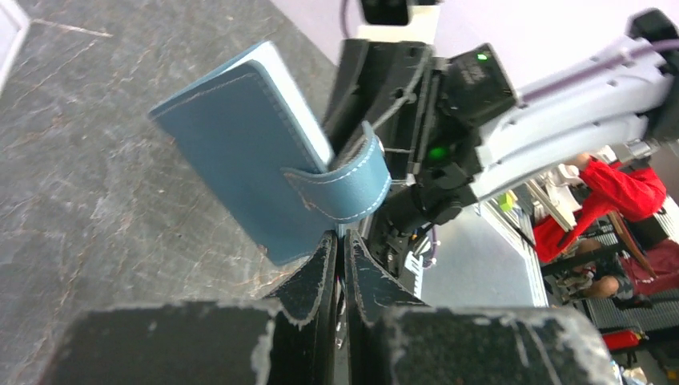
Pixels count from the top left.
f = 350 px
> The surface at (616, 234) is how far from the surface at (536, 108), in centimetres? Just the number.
323.9
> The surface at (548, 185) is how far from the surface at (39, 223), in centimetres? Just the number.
150.9
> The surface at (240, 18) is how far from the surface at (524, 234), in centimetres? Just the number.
89.9
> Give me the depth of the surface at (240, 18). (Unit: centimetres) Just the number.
54.3
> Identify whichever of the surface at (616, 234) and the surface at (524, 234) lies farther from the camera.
surface at (616, 234)
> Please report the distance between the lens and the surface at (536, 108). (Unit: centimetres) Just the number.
35.3
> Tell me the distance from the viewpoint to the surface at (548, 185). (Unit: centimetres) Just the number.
135.6
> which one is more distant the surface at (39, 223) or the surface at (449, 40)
surface at (449, 40)
